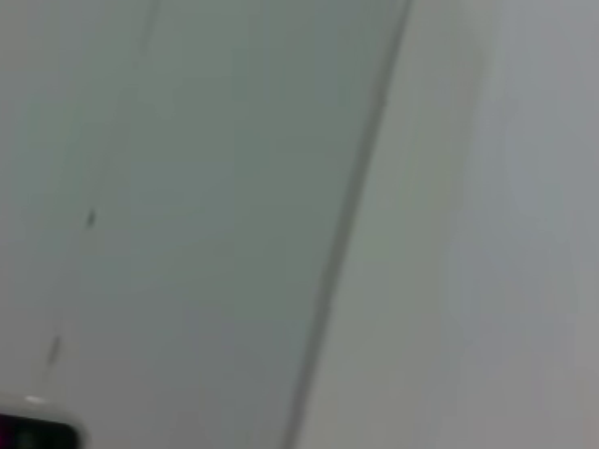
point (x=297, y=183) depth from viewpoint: 152.2cm.
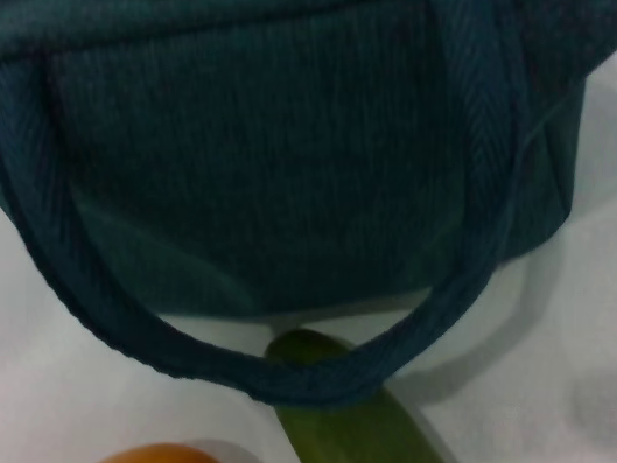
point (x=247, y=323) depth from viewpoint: 32.1cm.
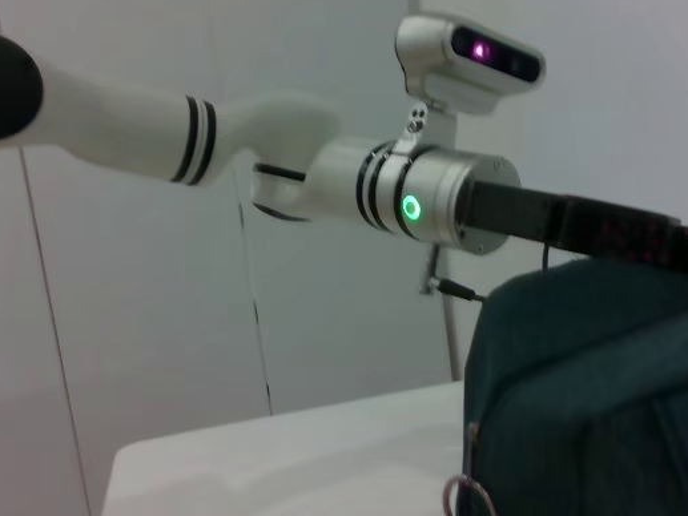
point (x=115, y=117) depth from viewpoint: 48.8cm.
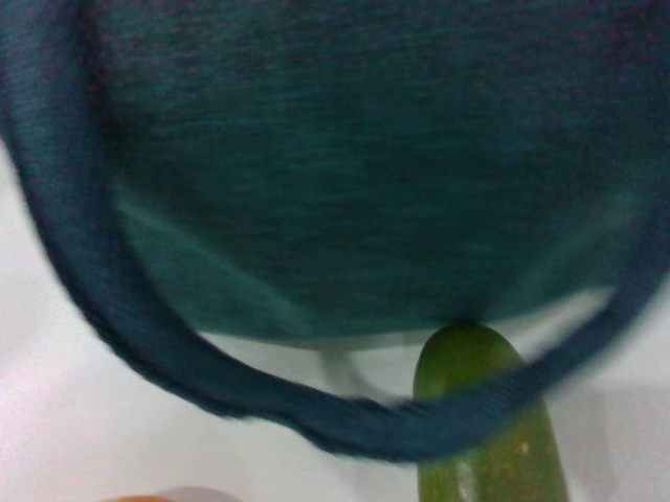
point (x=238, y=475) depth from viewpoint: 24.8cm.
